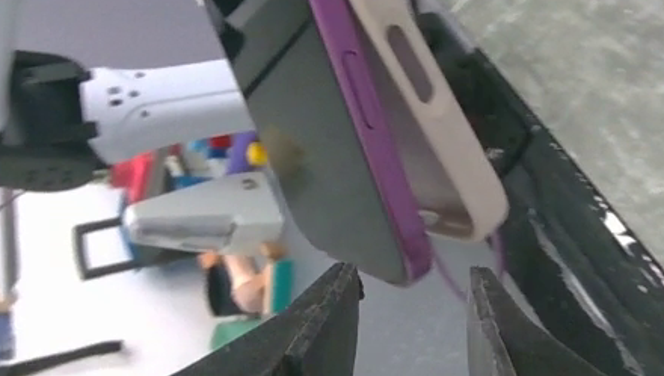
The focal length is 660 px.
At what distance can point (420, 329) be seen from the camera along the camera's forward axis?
69.3 cm

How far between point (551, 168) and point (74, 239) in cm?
181.7

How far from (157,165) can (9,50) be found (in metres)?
1.087

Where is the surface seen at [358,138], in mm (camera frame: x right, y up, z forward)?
(6, 11, 145)

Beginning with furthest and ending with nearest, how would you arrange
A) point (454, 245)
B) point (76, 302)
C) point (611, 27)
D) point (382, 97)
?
point (76, 302), point (454, 245), point (611, 27), point (382, 97)

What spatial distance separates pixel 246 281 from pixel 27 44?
1.439ft

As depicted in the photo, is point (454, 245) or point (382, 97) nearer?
point (382, 97)

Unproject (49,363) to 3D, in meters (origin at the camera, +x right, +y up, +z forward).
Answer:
(-1.060, -0.667, 2.675)

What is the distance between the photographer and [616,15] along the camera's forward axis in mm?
478

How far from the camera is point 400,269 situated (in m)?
0.155

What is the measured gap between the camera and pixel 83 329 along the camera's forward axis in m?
2.799

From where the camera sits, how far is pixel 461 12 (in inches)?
25.21

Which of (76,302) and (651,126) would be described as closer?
(651,126)

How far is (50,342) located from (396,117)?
9.459 ft

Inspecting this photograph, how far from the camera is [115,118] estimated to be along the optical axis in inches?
20.39

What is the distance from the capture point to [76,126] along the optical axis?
0.513m

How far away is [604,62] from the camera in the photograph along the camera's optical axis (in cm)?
48.9

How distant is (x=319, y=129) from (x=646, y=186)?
1.232ft

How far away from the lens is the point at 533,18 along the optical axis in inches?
21.84

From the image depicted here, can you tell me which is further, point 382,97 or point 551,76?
point 551,76

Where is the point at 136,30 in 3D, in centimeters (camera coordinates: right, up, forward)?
(-22.2, 18.2, 80.3)

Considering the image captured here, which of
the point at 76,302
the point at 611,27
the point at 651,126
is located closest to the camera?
the point at 651,126

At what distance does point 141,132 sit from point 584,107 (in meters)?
0.346
